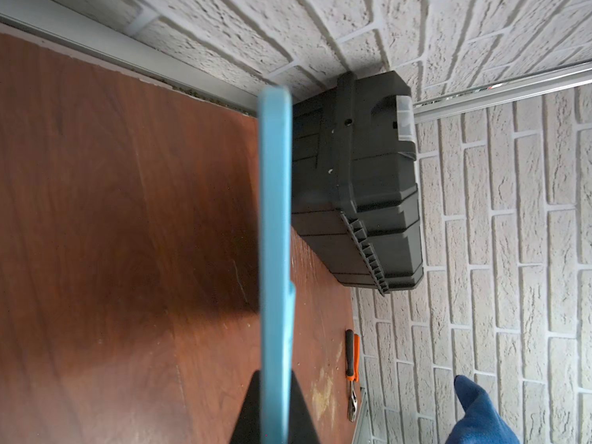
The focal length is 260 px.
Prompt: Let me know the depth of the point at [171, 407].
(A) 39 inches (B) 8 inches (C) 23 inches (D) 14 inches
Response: B

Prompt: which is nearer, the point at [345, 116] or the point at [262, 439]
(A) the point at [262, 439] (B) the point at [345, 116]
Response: A

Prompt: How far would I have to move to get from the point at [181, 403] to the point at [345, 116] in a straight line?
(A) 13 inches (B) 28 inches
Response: A

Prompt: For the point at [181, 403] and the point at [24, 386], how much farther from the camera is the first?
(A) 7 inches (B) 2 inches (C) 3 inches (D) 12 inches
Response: C

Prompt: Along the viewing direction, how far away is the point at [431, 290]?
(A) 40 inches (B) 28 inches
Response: B

